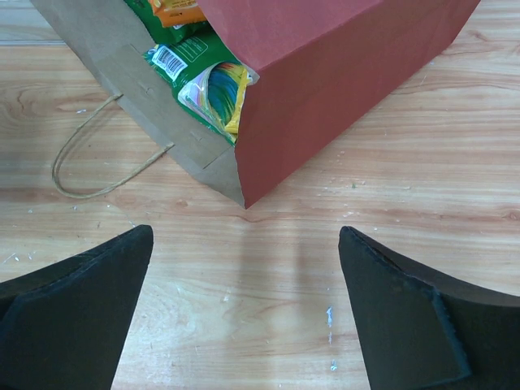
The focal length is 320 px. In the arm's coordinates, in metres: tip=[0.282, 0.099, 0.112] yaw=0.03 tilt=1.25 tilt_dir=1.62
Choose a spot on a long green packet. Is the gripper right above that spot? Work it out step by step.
Long green packet: pixel (179, 62)
Going straight down, the gripper lands at: (256, 267)
Error right in the image ~ -0.067 m
Error up in the image ~ 0.172 m
Image right, in the arm's axes = (cos(yaw), sin(yaw)) = (cos(0.03), sin(0.03)) = (1.000, 0.030)
Image up, in the arm's axes = (-sin(yaw), cos(yaw)) = (-0.030, 1.000)
Move = error right * image right + error up * image up = -0.067 * (1.000, 0.030) + 0.172 * (-0.030, 1.000) = (-0.072, 0.170) m
Goal = tip + move = (0.282, 0.099) + (-0.072, 0.170) = (0.210, 0.269) m
Length of the move = sqrt((-0.072)**2 + 0.170**2) = 0.185 m
Lined up (within 0.02 m)? 0.185 >= 0.02, so no
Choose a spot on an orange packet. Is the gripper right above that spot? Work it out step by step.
Orange packet: pixel (174, 12)
Going straight down, the gripper lands at: (256, 267)
Error right in the image ~ -0.066 m
Error up in the image ~ 0.197 m
Image right, in the arm's axes = (cos(yaw), sin(yaw)) = (cos(0.03), sin(0.03)) = (1.000, 0.030)
Image up, in the arm's axes = (-sin(yaw), cos(yaw)) = (-0.030, 1.000)
Move = error right * image right + error up * image up = -0.066 * (1.000, 0.030) + 0.197 * (-0.030, 1.000) = (-0.072, 0.195) m
Goal = tip + move = (0.282, 0.099) + (-0.072, 0.195) = (0.210, 0.294) m
Length of the move = sqrt((-0.072)**2 + 0.195**2) = 0.208 m
Lined up (within 0.02 m)? 0.208 >= 0.02, so no
